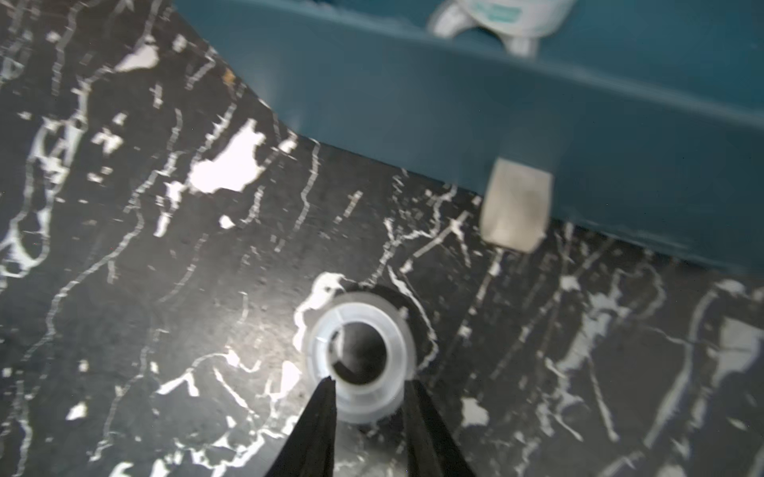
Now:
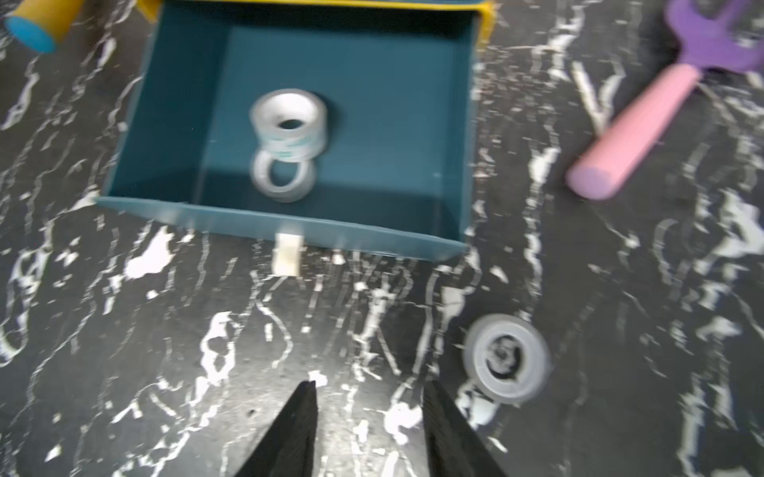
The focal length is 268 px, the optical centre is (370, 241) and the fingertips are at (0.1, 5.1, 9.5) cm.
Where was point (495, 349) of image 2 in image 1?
out of view
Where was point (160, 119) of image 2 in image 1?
out of view
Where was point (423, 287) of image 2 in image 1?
[687, 310]
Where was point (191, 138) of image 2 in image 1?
out of view
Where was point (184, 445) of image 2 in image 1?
[256, 452]
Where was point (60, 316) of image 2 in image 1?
[94, 225]
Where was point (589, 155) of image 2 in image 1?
out of view
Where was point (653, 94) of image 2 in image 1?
out of view
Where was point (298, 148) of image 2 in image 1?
[534, 6]
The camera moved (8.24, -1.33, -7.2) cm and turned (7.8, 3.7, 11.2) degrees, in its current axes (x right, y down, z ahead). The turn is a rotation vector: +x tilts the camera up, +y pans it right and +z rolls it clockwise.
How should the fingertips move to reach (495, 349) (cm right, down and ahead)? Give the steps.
In image 1: out of view, so can't triangulate
Depth ≈ 17.0 cm
Right of the camera ≈ 7.9 cm
Down from the camera ≈ 6.4 cm
Offset = (right, down, depth) - fingertips = (7.9, 6.4, 17.0) - (0.1, 5.1, 9.5) = (7.8, 1.3, 7.5) cm
If I closed now, would that point be between the fingertips? no
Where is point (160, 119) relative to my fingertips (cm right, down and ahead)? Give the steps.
In image 1: out of view, so can't triangulate
Depth ≈ 16.4 cm
Right of the camera ≈ -12.9 cm
Down from the camera ≈ -7.0 cm
Offset = (right, down, depth) - fingertips = (-12.9, -7.0, 16.4) - (0.1, 5.1, 9.5) = (-13.0, -12.1, 6.9) cm
If I closed now, would that point be between the fingertips? no
